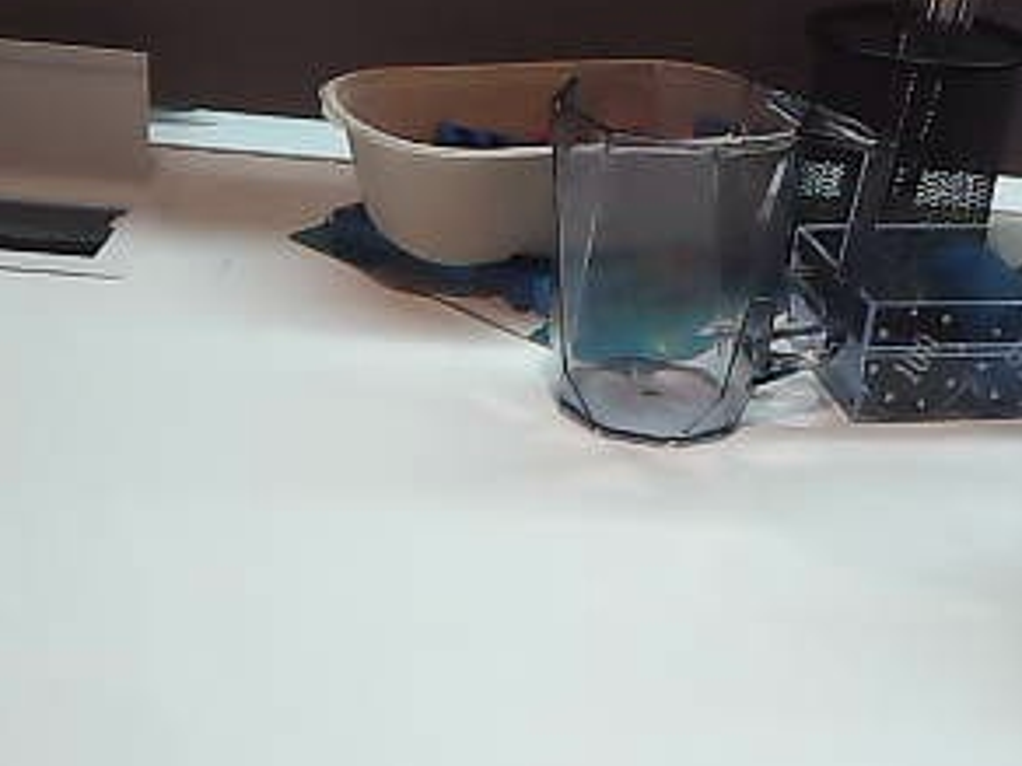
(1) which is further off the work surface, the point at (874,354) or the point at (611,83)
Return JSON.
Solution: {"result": "point at (611,83)"}
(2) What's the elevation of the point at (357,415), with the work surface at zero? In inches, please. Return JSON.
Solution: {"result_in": 0.0}
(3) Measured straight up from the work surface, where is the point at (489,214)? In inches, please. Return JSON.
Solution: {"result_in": 1.4}
